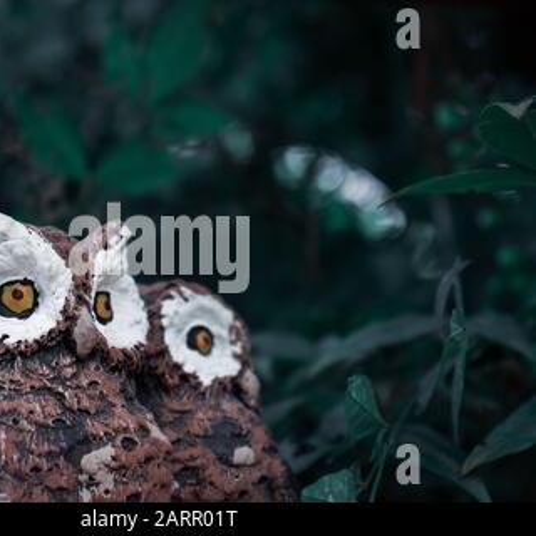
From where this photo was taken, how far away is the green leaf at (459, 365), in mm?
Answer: ~760 millimeters.
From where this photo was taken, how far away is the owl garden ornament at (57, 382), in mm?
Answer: ~747 millimeters.
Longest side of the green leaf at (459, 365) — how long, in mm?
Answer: ~71 millimeters.
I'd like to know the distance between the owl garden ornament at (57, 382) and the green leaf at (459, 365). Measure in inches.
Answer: ~8 inches.
